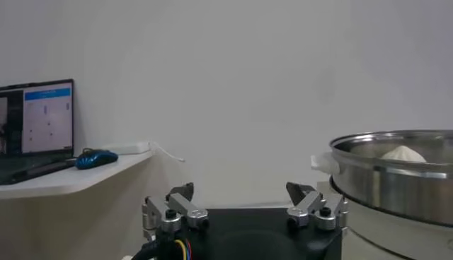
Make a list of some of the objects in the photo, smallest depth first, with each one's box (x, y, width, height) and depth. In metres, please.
- stainless steel steamer pot: [330, 130, 123, 96], 0.267 m
- white electric cooker: [311, 131, 142, 129], 0.286 m
- blue computer mouse: [75, 148, 43, 22], 0.513 m
- white power strip: [101, 141, 84, 21], 0.660 m
- black laptop: [0, 79, 74, 105], 0.729 m

